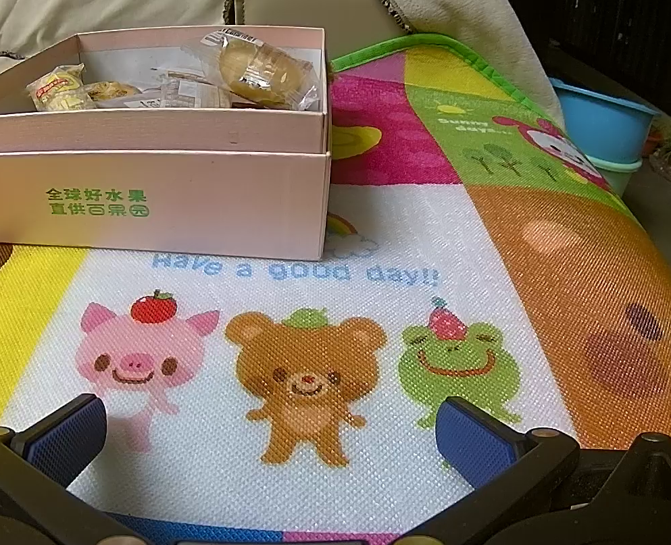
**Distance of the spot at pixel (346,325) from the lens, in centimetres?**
19 centimetres

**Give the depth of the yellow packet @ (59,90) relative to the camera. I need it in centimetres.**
24 centimetres

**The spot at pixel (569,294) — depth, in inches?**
8 inches

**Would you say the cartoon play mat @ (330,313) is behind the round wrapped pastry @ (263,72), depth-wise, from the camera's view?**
no

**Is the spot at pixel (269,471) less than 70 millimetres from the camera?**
no

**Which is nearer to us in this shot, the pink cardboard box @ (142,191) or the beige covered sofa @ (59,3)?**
the pink cardboard box

